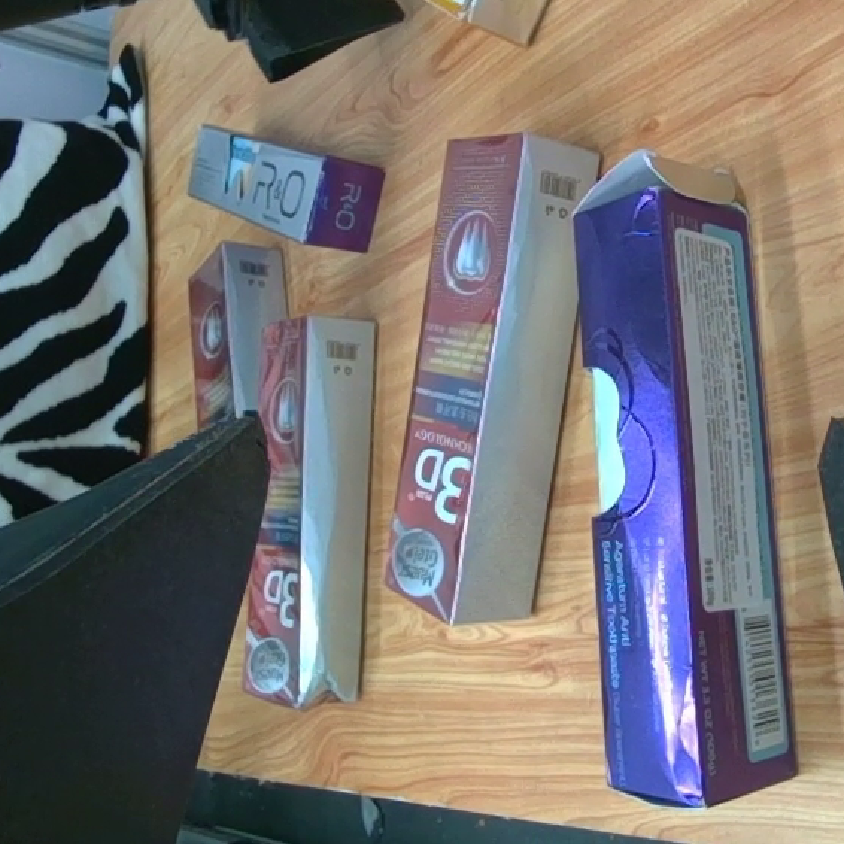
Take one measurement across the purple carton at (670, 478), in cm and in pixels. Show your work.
Real size ≈ 5.6 cm
Endpoints: (600, 485), (768, 470)
Apparent size = sqrt((768 - 600)^2 + (485 - 470)^2) = 169 px
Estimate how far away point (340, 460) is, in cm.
49.2
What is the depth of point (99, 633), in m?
0.094
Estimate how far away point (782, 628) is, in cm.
30.6
